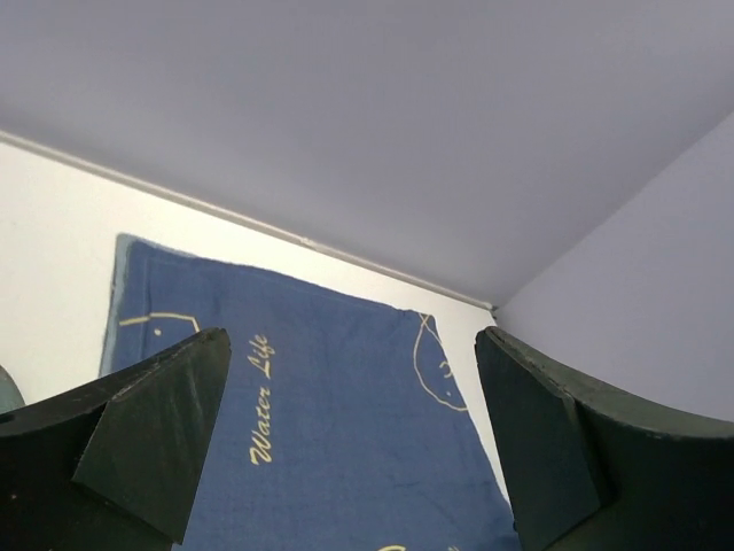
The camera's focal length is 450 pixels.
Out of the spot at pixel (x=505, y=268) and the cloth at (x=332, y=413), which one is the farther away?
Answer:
The spot at pixel (x=505, y=268) is the more distant one.
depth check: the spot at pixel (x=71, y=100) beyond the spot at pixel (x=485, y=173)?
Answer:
No
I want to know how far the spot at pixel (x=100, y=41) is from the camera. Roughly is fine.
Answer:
About 52 centimetres from the camera.
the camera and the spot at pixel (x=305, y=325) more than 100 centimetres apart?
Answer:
No
